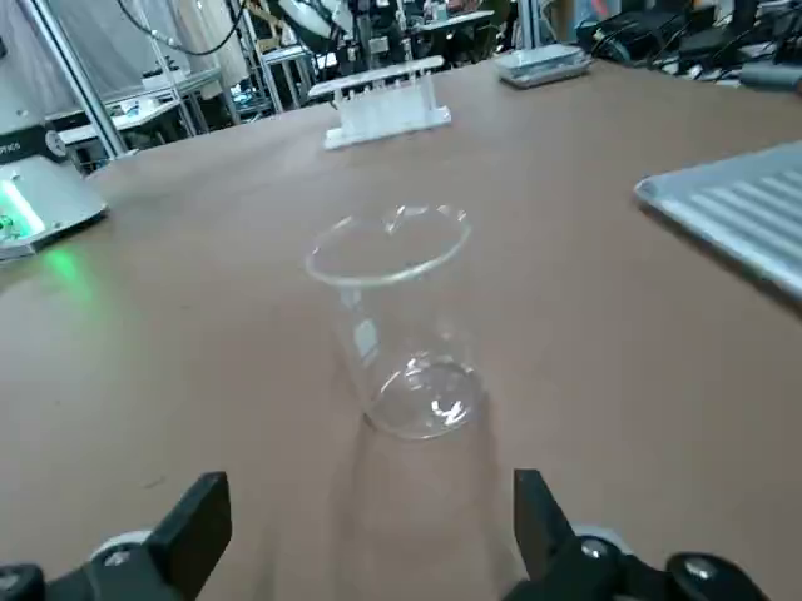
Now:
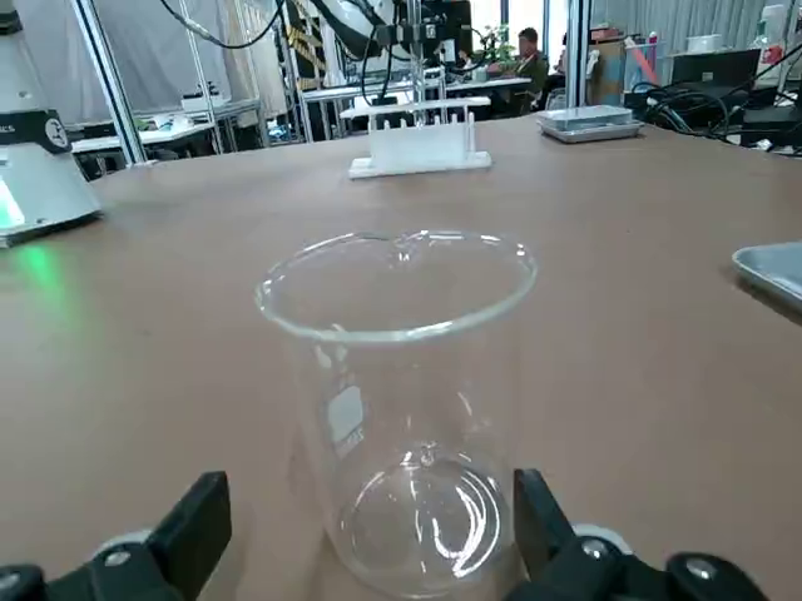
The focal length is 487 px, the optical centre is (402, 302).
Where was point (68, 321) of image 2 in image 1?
[118, 305]
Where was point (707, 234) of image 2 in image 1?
[627, 167]
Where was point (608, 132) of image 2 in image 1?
[558, 73]
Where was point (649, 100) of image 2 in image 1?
[597, 35]
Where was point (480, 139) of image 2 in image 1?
[441, 94]
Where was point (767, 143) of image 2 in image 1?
[698, 69]
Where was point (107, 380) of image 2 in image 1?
[169, 343]
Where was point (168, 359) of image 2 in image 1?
[211, 323]
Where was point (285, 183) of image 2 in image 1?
[267, 160]
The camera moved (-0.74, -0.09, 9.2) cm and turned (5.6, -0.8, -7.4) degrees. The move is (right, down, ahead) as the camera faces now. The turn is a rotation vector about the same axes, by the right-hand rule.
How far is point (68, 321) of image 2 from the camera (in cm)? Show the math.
Same point in image 1: (118, 305)
Lens distortion: small
Corrected for the turn = (118, 305) rotated by (-5.6, 0.8, 7.4) degrees = (125, 316)
Parallax in x = 125 − 68 = 57 px
Pixels from centre = 125 − 402 = -277 px
Depth = (focal length × move right − pixels from centre × move ahead) / parallax = (487 × (-0.74) − (-277) × 9.2) / 57 = (-360.38 − (-2548.4)) / 57 = 2188.02 / 57 = 38.4 cm
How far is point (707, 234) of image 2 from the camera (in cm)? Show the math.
Same point in image 1: (627, 167)
Lens distortion: small
Corrected for the turn = (627, 167) rotated by (-5.6, 0.8, 7.4) degrees = (643, 246)
Parallax in x = 643 − 707 = -64 px
Pixels from centre = 643 − 402 = 241 px
Depth = (focal length × move right − pixels from centre × move ahead) / parallax = (487 × (-0.74) − 241 × 9.2) / (-64) = (-360.38 − 2217.2) / (-64) = -2577.58 / (-64) = 40.3 cm
